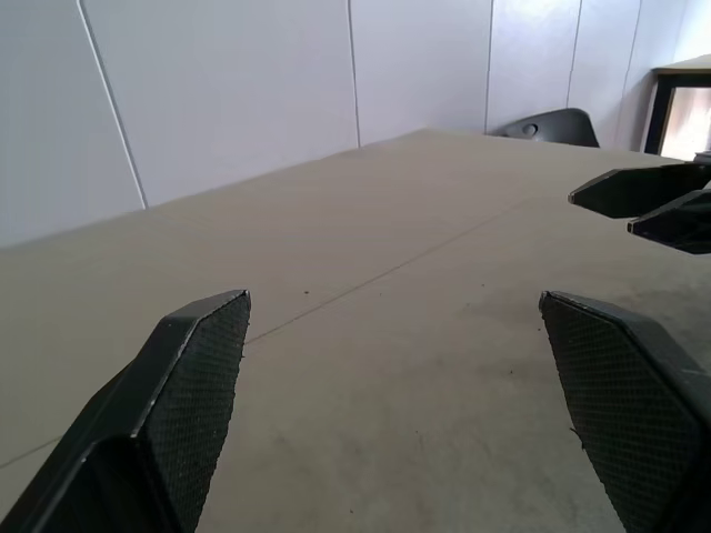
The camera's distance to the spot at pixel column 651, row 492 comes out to 2.6 inches.
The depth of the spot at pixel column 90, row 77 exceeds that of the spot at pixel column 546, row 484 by 11.0 inches.
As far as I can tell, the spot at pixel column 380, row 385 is 8.8 inches from the camera.
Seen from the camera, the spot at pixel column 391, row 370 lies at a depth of 9.2 inches.
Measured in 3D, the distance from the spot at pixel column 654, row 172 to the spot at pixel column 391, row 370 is 7.5 inches.
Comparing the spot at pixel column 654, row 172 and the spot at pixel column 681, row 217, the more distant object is the spot at pixel column 654, row 172.
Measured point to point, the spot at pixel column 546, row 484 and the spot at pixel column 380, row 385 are 3.4 inches apart.
